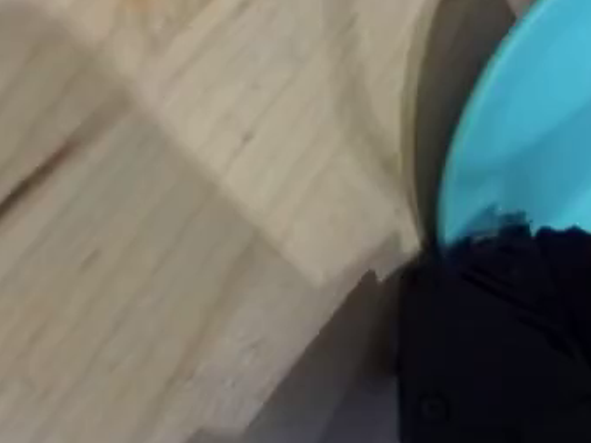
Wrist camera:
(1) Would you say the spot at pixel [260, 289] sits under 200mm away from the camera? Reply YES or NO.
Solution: YES
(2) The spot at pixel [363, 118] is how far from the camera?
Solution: 143mm
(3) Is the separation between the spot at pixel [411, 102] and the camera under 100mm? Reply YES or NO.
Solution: NO
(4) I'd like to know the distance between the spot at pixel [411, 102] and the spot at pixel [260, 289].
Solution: 65mm
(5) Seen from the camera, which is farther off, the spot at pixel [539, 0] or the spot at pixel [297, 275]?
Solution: The spot at pixel [539, 0]
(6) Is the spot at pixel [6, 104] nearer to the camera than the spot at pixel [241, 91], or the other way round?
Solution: The spot at pixel [6, 104]
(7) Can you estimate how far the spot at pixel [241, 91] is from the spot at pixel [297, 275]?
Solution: 40mm
